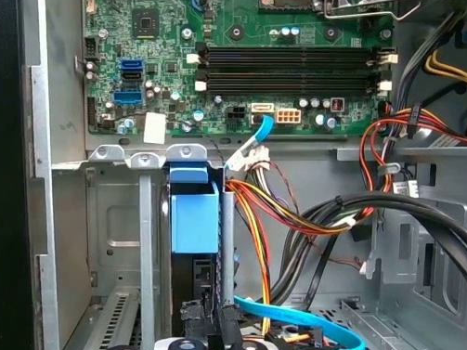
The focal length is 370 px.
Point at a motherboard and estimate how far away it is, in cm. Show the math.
Location: (214, 45)
Edges: (84, 47), (390, 47)
Apparent size = 390 - 84 = 306 px
True size ≈ 24.0 cm
Depth = focal length · true size / apparent size = 370 · 24.0 / 306 = 29.0 cm
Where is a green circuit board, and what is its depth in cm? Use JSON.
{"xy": [136, 16], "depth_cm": 29.0}
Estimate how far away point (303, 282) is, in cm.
32.5
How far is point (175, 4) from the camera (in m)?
0.29
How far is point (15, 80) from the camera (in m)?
0.14
